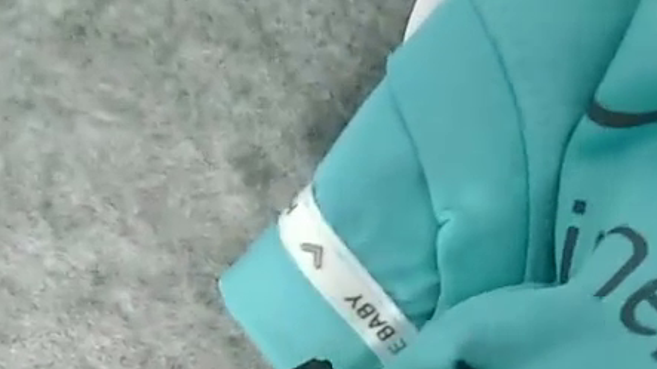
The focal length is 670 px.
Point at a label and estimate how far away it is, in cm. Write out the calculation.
Location: (346, 286)
Edges: (290, 207), (397, 353)
Size in pixels = sqrt((397 - 290)^2 + (353 - 207)^2) = 181 px
Physical size: about 3.6 cm
Distance = focal length * physical size / size in pixels = 670 * 3.6 / 181 = 13.3 cm
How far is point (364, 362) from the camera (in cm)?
13.4
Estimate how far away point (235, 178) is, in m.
0.169
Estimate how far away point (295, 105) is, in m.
0.160
